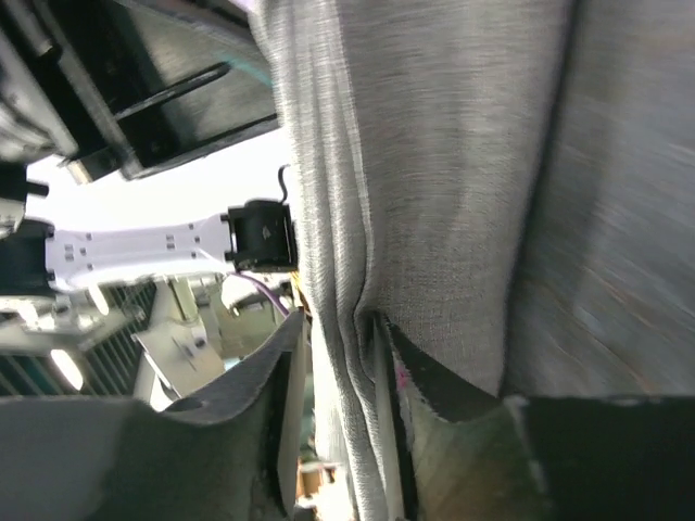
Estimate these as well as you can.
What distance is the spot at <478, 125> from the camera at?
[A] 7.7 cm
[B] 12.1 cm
B

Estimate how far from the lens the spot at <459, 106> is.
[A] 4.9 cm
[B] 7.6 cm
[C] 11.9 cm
C

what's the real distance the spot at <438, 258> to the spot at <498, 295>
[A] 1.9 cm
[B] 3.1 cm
B

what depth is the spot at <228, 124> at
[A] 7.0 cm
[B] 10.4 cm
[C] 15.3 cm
C

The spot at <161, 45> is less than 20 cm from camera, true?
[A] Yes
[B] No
A

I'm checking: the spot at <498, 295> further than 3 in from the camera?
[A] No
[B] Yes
B

